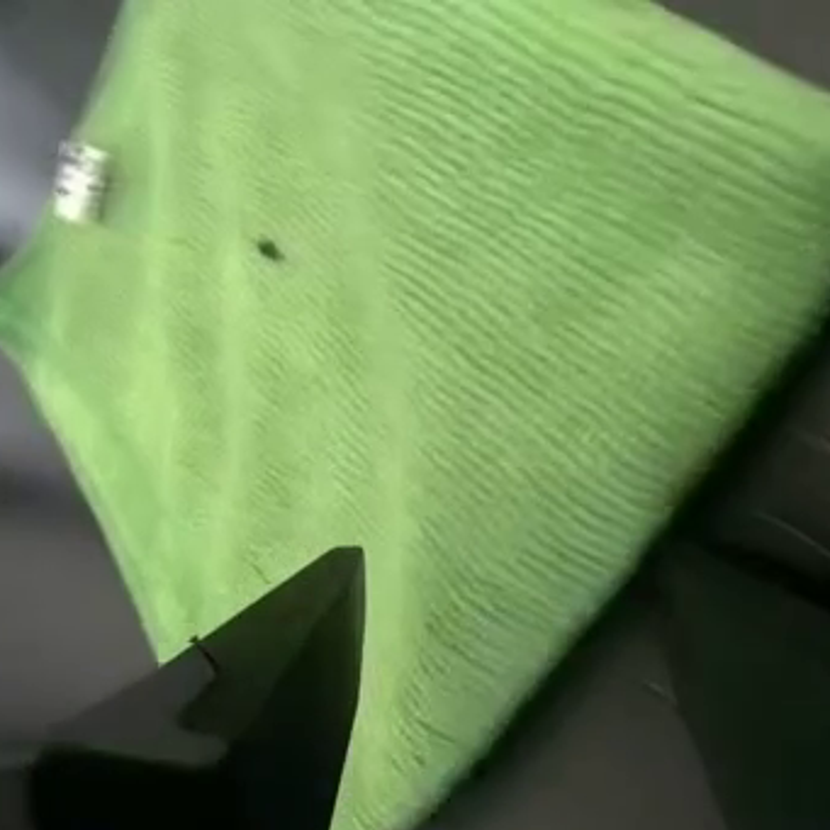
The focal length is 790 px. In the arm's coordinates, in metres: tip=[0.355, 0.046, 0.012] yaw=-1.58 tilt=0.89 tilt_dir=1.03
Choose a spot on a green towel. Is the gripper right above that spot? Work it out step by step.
Green towel: at (434, 300)
Where the gripper would land: (563, 570)
Gap right in the image ~ -0.025 m
Gap up in the image ~ 0.044 m
Image right, in the arm's axes = (cos(yaw), sin(yaw)) = (cos(-1.58), sin(-1.58)) = (-0.009, -1.000)
Image up, in the arm's axes = (-sin(yaw), cos(yaw)) = (1.000, -0.009)
Move = gap right * image right + gap up * image up = -0.025 * (-0.009, -1.000) + 0.044 * (1.000, -0.009) = (0.044, 0.025) m
Goal = tip + move = (0.355, 0.046) + (0.044, 0.025) = (0.399, 0.071) m
Length of the move = sqrt(0.044**2 + 0.025**2) = 0.051 m
Lined up (within 0.02 m)? 0.051 >= 0.02, so no
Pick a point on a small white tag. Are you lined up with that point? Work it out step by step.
Small white tag: at (81, 159)
Where the gripper would land: (563, 570)
Gap right in the image ~ -0.173 m
Gap up in the image ~ 0.110 m
Image right, in the arm's axes = (cos(yaw), sin(yaw)) = (cos(-1.58), sin(-1.58)) = (-0.009, -1.000)
Image up, in the arm's axes = (-sin(yaw), cos(yaw)) = (1.000, -0.009)
Move = gap right * image right + gap up * image up = -0.173 * (-0.009, -1.000) + 0.110 * (1.000, -0.009) = (0.112, 0.172) m
Goal = tip + move = (0.355, 0.046) + (0.112, 0.172) = (0.467, 0.218) m
Length of the move = sqrt(0.112**2 + 0.172**2) = 0.205 m
Lined up (within 0.02 m)? 0.205 >= 0.02, so no
